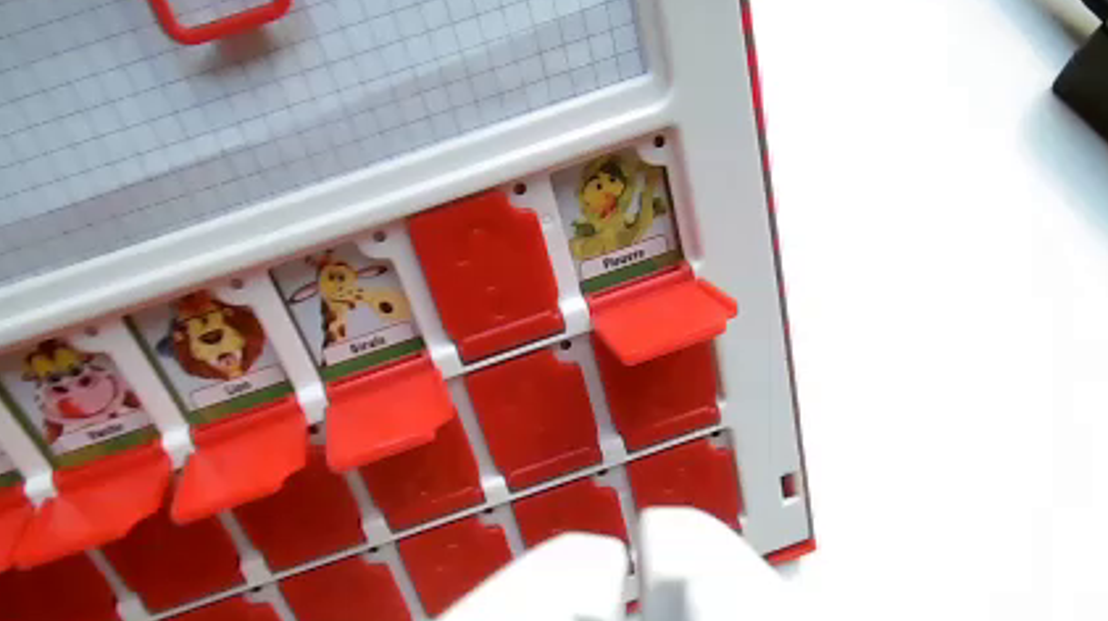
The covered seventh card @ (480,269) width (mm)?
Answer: 26 mm
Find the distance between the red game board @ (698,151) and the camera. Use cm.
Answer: It's roughly 18.8 cm from the lens.
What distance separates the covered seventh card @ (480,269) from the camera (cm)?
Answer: 19.3 cm or so.
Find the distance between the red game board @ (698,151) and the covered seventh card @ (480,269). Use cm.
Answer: ~5.1 cm
